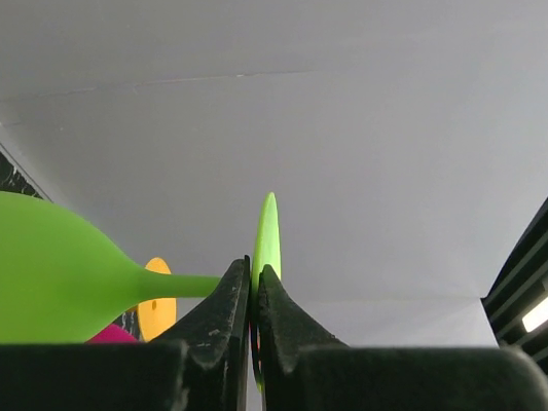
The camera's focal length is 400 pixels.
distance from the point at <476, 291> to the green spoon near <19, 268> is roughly 124.1 centimeters
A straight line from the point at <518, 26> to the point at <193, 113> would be 46.2 centimeters long.
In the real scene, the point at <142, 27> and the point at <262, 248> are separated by 46.7 centimeters, point to point.
